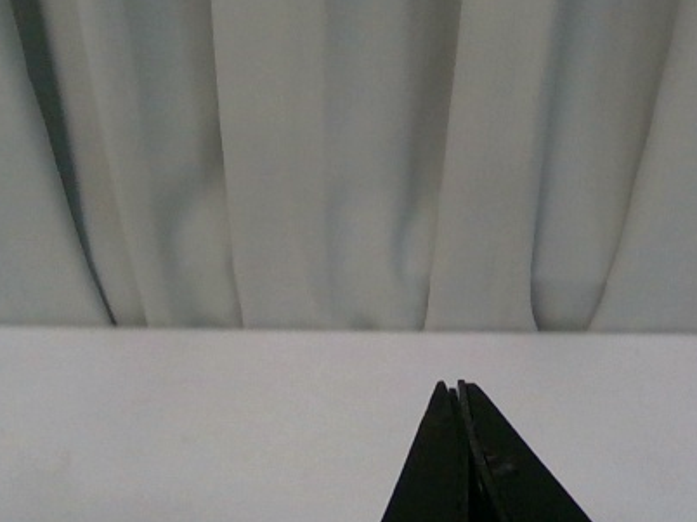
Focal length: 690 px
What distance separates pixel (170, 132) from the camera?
Estimated at 18.1in.
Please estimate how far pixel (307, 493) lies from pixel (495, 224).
Approximately 8.2in.
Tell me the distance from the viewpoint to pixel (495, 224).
I'd say 18.1in.
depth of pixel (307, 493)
Roughly 16.3in.
